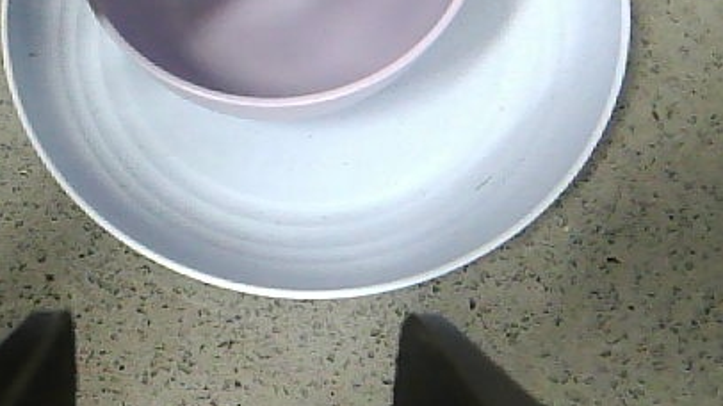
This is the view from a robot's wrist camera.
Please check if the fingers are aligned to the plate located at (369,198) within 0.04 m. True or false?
False.
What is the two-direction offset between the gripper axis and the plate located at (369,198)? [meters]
You'd move 0.049 m to the right and 0.056 m down.
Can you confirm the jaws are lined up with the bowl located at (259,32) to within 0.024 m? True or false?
True.
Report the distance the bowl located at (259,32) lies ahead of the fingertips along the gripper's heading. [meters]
The bowl located at (259,32) is 0.229 m ahead.
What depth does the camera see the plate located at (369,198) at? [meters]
Around 0.314 m.
